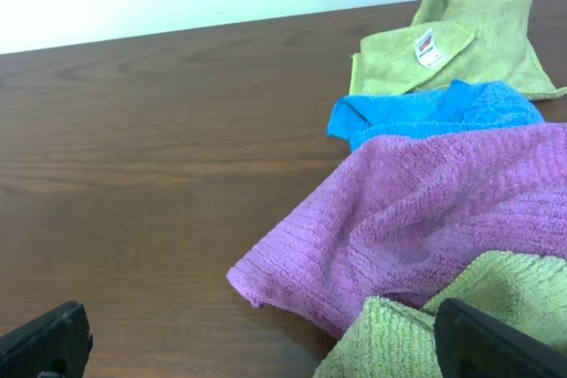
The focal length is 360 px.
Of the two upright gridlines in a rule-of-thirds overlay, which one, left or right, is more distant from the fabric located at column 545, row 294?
Left

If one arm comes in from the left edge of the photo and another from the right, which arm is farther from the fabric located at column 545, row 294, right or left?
Left

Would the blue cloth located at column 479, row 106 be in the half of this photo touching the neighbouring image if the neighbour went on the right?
Yes

